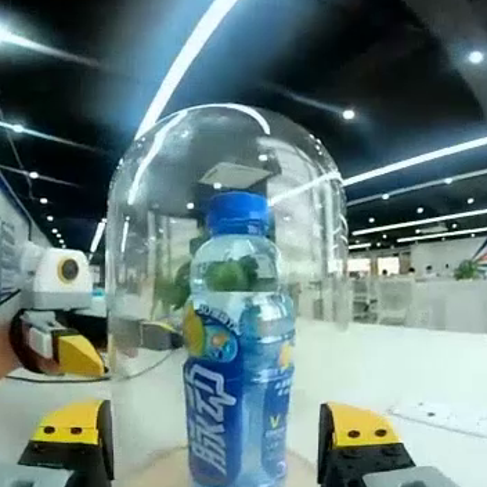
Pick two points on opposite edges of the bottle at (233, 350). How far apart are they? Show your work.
True size ≈ 5.7 cm
Edge pixels: (188, 350), (291, 350)
Size in pixels = 291 − 188 = 103 px
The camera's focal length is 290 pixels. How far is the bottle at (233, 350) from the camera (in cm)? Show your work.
Depth = focal length × true size / size in pixels = 290 × 5.7 / 103 = 16.0 cm
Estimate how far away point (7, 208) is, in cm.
382.4
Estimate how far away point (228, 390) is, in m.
0.14
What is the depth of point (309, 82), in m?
2.36
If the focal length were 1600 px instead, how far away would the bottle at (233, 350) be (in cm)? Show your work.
Depth = focal length × true size / size in pixels = 1600 × 5.7 / 103 = 88.5 cm
